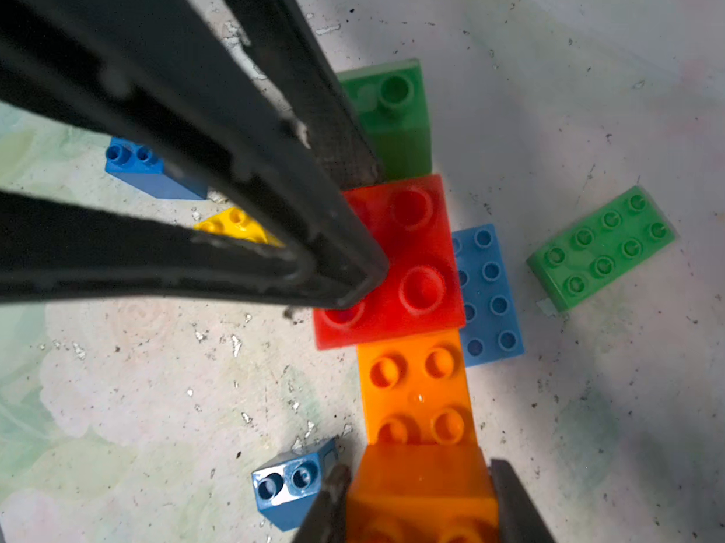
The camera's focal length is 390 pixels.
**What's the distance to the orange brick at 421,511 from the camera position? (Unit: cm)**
7.6 centimetres, roughly.

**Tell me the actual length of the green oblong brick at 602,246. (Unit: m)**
I make the green oblong brick at 602,246 about 0.070 metres.

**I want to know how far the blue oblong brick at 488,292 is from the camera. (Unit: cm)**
The camera is 20.0 centimetres from the blue oblong brick at 488,292.

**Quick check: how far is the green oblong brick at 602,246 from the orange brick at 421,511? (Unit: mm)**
Roughly 165 millimetres.

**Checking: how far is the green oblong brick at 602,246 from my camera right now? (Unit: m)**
0.201 metres or so.

